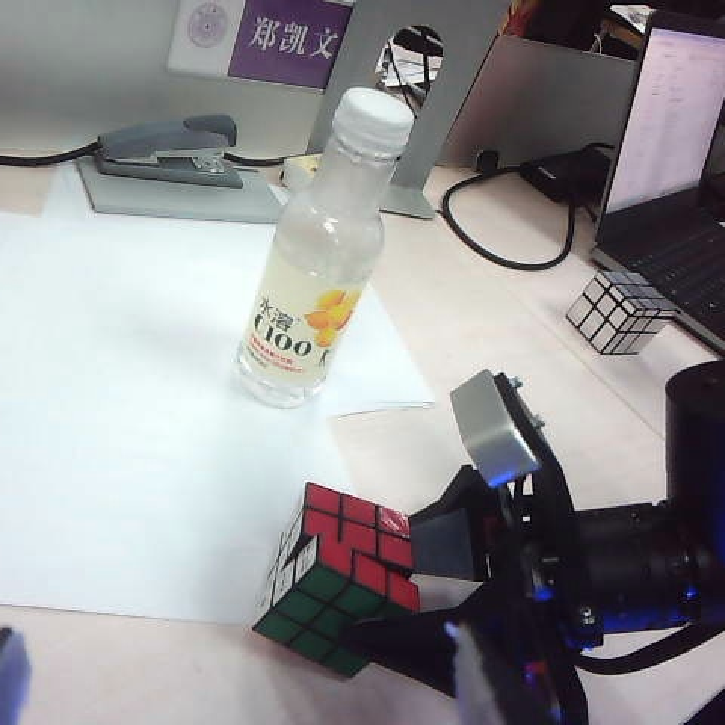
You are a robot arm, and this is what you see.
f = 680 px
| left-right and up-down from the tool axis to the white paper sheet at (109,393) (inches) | left by 4.5, then down by 5.6 |
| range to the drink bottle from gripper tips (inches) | 12.4 |
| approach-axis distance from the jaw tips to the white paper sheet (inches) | 11.7 |
